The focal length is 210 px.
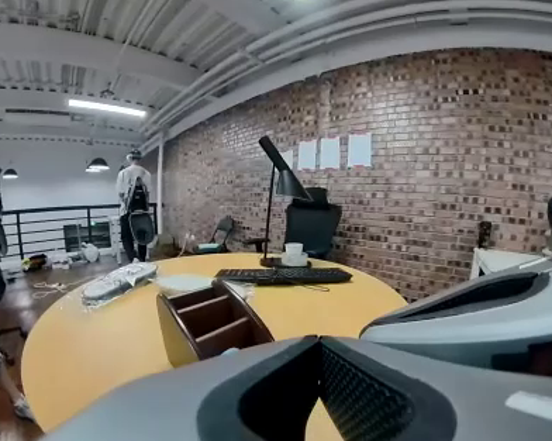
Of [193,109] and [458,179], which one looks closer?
[458,179]

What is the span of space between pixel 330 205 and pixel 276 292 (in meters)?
1.17

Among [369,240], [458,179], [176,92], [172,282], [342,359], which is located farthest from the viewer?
[176,92]

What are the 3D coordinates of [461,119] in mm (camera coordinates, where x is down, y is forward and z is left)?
(-824, 1175, -1372)

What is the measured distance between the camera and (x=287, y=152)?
232.7 cm

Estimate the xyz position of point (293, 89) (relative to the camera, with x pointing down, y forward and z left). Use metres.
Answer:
(-1.514, 2.264, -0.158)

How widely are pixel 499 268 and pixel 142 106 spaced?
18.963 ft

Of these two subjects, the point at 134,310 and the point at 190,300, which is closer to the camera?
the point at 190,300

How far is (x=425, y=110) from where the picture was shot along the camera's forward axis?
1.35m

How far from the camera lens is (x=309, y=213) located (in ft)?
5.73

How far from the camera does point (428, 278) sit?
4.529ft

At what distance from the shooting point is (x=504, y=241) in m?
0.99

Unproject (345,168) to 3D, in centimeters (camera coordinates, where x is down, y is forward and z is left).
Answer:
(-49.1, 186.3, -63.0)

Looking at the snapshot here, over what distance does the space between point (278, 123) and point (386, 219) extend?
5.442 ft

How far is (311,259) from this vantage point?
3.161 feet

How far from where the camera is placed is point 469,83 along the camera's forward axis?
109.4 cm

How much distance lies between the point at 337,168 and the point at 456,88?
1.26 m

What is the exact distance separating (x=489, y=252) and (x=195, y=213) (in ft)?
13.21

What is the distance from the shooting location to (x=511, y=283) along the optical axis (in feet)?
0.20

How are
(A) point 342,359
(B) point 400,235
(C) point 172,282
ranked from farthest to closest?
(B) point 400,235
(C) point 172,282
(A) point 342,359

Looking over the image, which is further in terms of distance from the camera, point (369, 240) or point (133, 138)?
point (133, 138)

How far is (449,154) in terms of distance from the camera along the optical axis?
1255 mm

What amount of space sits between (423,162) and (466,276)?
3.193ft
